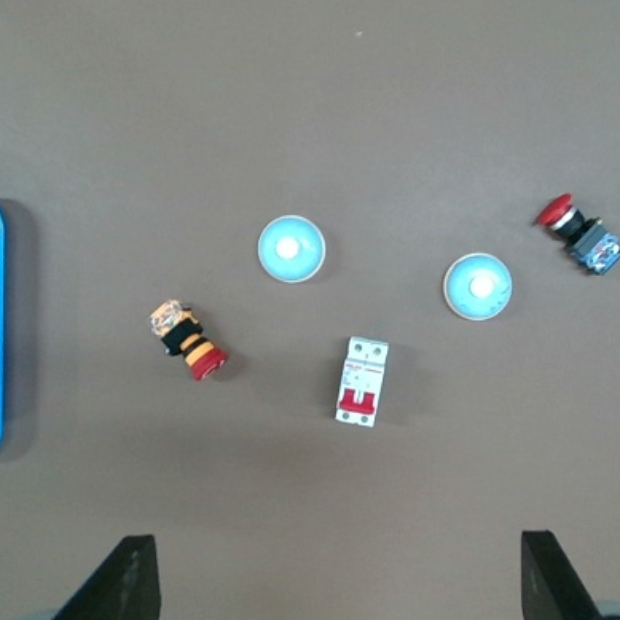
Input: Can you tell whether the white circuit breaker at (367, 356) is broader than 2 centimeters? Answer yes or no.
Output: yes
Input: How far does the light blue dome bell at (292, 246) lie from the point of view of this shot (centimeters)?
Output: 56.1 centimeters
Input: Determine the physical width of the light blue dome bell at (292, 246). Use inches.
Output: 2.4 inches
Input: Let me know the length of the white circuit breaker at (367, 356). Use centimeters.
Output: 7.6 centimeters
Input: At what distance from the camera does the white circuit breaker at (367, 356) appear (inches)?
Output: 22.1 inches
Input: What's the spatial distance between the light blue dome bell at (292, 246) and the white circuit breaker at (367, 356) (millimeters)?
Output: 121 millimeters
